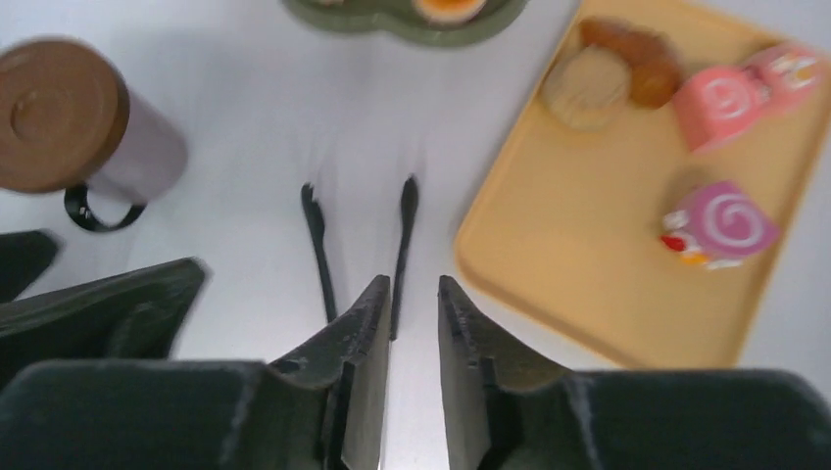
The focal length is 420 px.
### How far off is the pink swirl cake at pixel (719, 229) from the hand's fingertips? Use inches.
10.4 inches

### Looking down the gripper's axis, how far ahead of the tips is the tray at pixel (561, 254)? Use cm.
11.6 centimetres

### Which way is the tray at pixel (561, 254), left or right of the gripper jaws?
right

